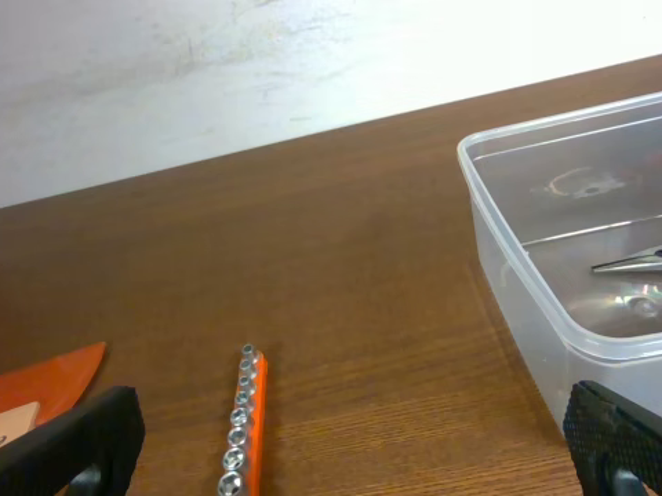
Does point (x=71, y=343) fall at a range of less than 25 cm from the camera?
Nope.
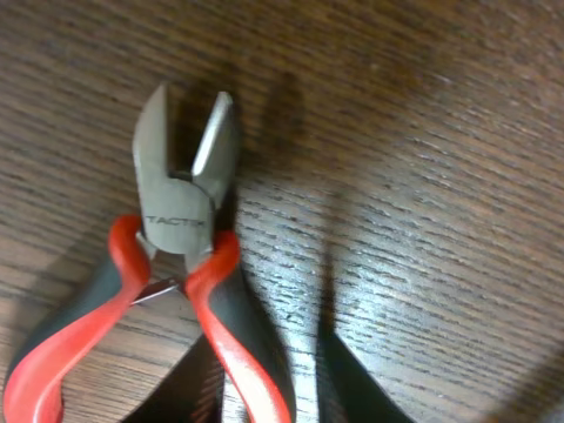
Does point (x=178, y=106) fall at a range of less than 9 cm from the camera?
Yep.
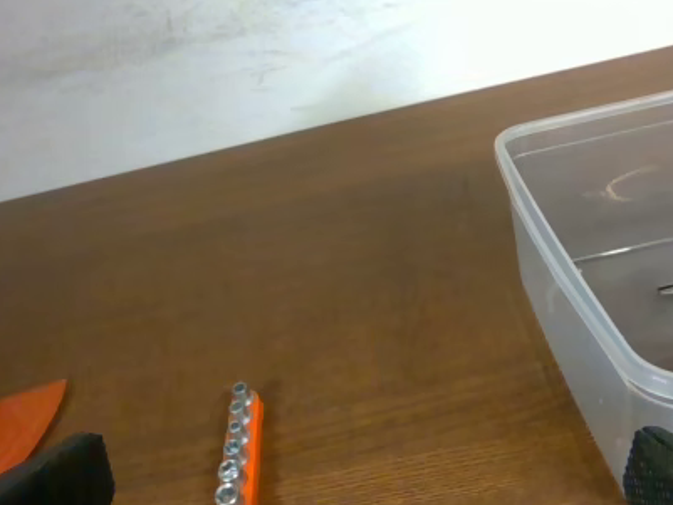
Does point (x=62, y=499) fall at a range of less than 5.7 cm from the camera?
Nope.
